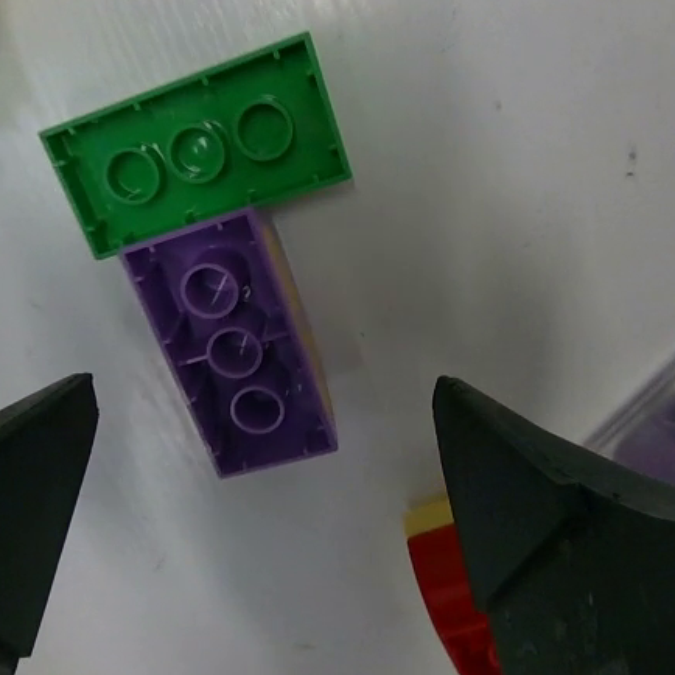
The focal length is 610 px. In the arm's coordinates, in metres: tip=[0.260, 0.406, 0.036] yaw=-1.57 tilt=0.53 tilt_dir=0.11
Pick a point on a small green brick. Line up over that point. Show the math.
Small green brick: pixel (221, 140)
Going straight down, the gripper lands at: (262, 389)
Error right in the picture: about -0.009 m
Error up in the picture: about 0.058 m
Picture right, in the arm's axes = (cos(yaw), sin(yaw)) = (cos(-1.57), sin(-1.57)) = (0.001, -1.000)
Picture up, in the arm's axes = (-sin(yaw), cos(yaw)) = (1.000, 0.001)
Move = error right * picture right + error up * picture up = -0.009 * (0.001, -1.000) + 0.058 * (1.000, 0.001) = (0.058, 0.009) m
Goal = tip + move = (0.260, 0.406) + (0.058, 0.009) = (0.318, 0.415) m
Length of the move = sqrt(0.058^2 + 0.009^2) = 0.059 m
Lined up before the move (within 0.02 m)? 0.059 >= 0.02, so no
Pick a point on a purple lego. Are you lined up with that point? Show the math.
Purple lego: pixel (226, 316)
Going straight down, the gripper lands at: (262, 389)
Error right in the picture: about -0.008 m
Error up in the picture: about 0.019 m
Picture right, in the arm's axes = (cos(yaw), sin(yaw)) = (cos(-1.57), sin(-1.57)) = (0.001, -1.000)
Picture up, in the arm's axes = (-sin(yaw), cos(yaw)) = (1.000, 0.001)
Move = error right * picture right + error up * picture up = -0.008 * (0.001, -1.000) + 0.019 * (1.000, 0.001) = (0.019, 0.008) m
Goal = tip + move = (0.260, 0.406) + (0.019, 0.008) = (0.279, 0.414) m
Length of the move = sqrt(0.019^2 + 0.008^2) = 0.021 m
Lined up (within 0.02 m)? 0.021 >= 0.02, so no
